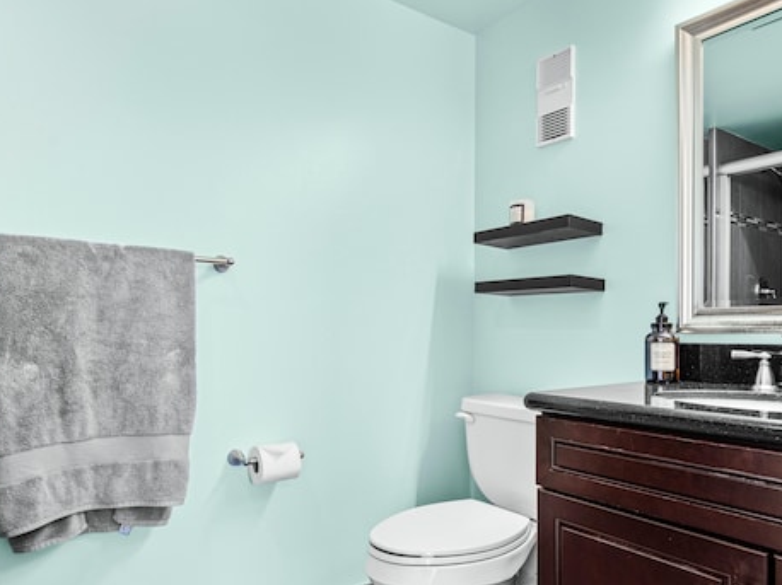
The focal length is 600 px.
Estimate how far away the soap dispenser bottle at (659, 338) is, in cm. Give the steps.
Edge pixels: (661, 301), (661, 384)
True span ≈ 22.2 cm
Span in pixels = 384 - 301 = 83 px
Depth = focal length * true span / span in pixels = 600 * 22.2 / 83 = 160.5 cm
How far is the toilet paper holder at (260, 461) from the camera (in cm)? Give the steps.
Edge pixels: (228, 463), (304, 455)
True span ≈ 22.5 cm
Span in pixels = sqrt((304 - 228)^2 + (463 - 455)^2) = 76 px
Depth = focal length * true span / span in pixels = 600 * 22.5 / 76 = 177.6 cm
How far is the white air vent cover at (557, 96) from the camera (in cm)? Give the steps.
Edge pixels: (555, 53), (555, 142)
True span ≈ 30.5 cm
Span in pixels = 142 - 53 = 89 px
Depth = focal length * true span / span in pixels = 600 * 30.5 / 89 = 205.6 cm
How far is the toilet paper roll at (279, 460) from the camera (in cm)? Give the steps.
Edge pixels: (248, 463), (303, 463)
True span ≈ 15.9 cm
Span in pixels = 303 - 248 = 55 px
Depth = focal length * true span / span in pixels = 600 * 15.9 / 55 = 173.5 cm
